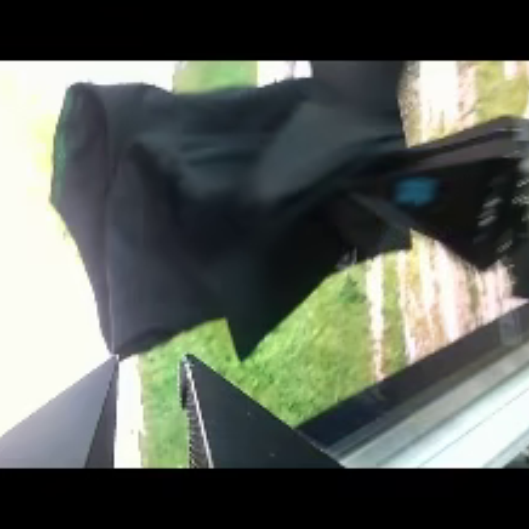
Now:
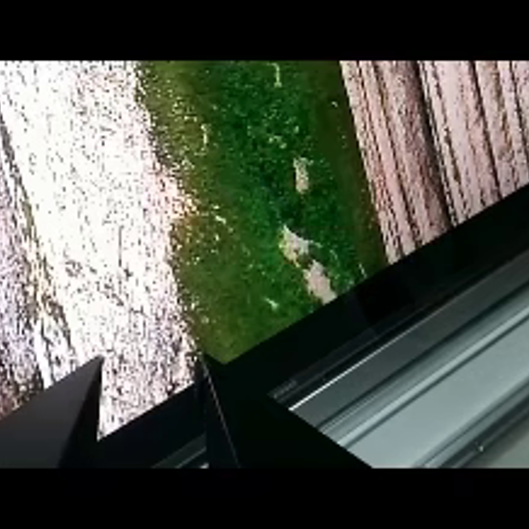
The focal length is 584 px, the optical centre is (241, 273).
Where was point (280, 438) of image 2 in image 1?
on the gripper
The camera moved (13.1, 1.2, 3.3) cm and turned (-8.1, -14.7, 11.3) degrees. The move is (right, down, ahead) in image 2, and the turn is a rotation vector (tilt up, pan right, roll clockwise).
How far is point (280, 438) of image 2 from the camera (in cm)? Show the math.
Same point in image 1: it moves with the camera, so can't triangulate
Depth by eye ≈ 11.0 cm
